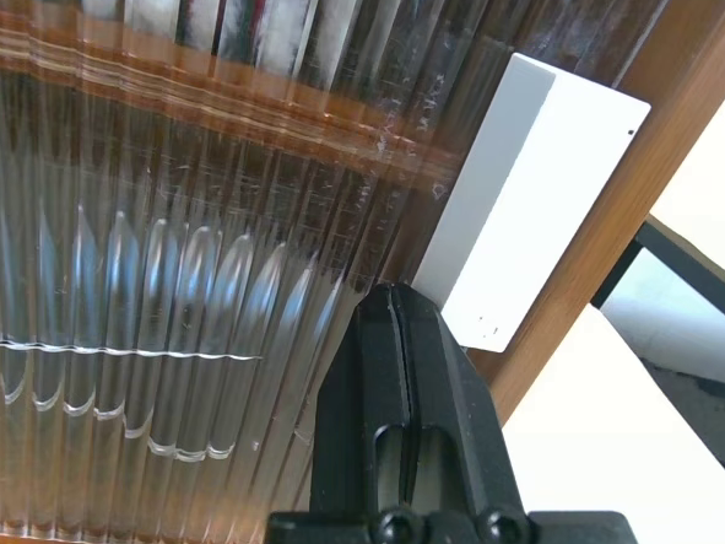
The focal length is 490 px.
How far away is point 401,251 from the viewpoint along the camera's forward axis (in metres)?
0.11

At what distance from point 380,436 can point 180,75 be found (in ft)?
0.24

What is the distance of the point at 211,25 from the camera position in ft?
0.28

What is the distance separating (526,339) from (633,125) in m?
0.05

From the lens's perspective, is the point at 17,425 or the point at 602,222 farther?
the point at 17,425

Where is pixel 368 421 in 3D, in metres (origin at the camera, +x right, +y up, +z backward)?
(0.001, -0.021, -0.067)

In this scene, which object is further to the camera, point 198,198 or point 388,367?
point 198,198

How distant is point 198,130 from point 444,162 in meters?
0.05

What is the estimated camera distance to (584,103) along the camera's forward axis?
3.05 inches

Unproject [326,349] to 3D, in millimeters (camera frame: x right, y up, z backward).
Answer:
(-9, -20, -125)

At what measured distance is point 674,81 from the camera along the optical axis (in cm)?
8.6

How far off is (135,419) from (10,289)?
4.9cm

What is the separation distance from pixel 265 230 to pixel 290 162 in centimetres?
1.6

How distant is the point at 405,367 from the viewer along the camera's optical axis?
78 millimetres

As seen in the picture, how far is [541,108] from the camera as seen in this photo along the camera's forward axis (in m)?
0.08

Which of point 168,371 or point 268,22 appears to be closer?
point 268,22

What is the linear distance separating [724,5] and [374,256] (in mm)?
78

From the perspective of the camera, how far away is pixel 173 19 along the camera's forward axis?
0.277 ft

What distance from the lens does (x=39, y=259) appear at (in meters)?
0.11

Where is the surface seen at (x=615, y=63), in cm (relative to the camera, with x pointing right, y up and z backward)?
(4.6, 3.8, -8.8)

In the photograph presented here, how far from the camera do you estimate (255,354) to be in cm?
12.7
